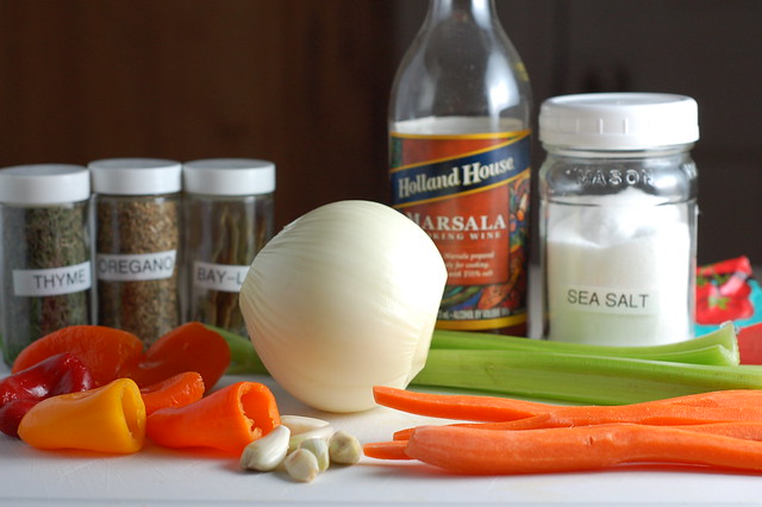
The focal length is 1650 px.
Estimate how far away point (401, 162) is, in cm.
80.8
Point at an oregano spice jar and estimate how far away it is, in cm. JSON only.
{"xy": [137, 244], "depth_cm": 81.7}
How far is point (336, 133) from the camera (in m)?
1.003
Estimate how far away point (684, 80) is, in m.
0.980
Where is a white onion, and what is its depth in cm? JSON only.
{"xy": [344, 304], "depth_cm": 69.2}
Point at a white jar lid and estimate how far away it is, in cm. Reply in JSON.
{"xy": [618, 120], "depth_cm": 75.8}
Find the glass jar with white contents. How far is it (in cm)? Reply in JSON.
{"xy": [618, 217], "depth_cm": 77.6}
